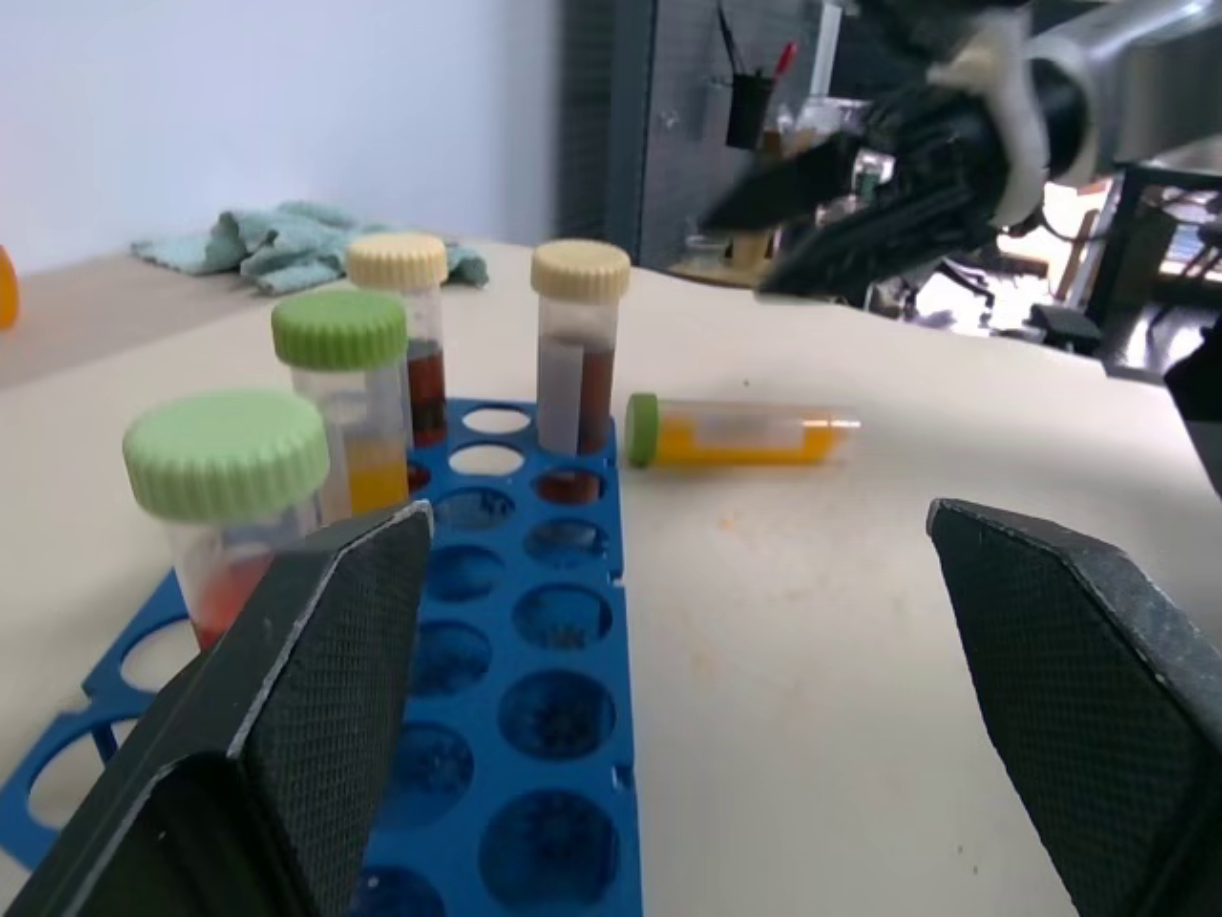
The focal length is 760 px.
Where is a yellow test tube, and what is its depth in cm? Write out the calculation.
Pixel: (707, 434)
Endpoints: (742, 404), (742, 465)
Apparent size = 465 - 404 = 61 px
Actual size ≈ 3.0 cm
Distance from the camera = focal length * actual size / apparent size = 760 * 3.0 / 61 = 37.4 cm
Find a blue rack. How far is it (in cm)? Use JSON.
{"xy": [506, 816], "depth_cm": 15.5}
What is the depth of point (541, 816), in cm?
15.9
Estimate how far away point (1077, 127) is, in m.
0.289
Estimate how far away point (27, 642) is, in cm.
24.2
